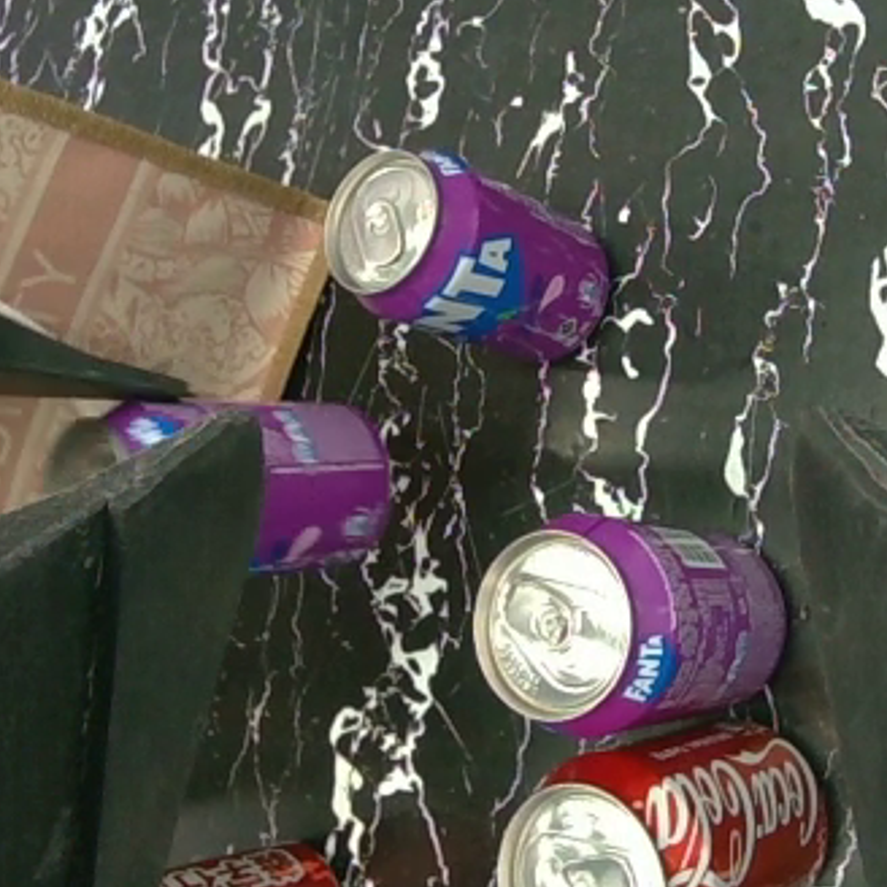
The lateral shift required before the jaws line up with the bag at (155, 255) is 19 centimeters left.
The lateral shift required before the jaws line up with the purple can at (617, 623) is 2 centimeters right.
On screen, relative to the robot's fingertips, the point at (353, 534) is lower.
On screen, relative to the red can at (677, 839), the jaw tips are higher.
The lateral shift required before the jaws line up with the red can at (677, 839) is 3 centimeters right.
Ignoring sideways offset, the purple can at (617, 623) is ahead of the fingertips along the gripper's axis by 4 centimeters.
